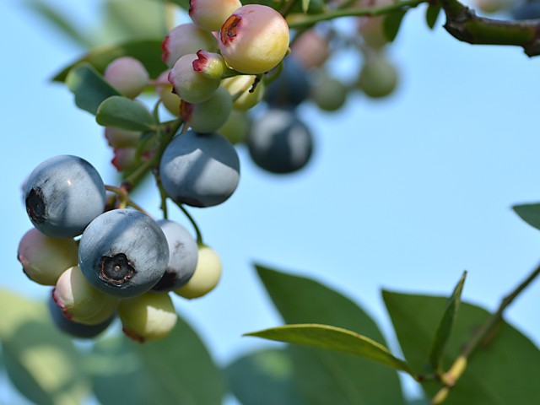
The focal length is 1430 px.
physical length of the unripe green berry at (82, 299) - 0.01 metres
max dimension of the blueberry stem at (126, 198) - 0.01 metres
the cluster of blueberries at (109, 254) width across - 0.03 metres
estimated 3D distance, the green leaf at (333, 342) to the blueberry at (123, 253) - 0.05 metres
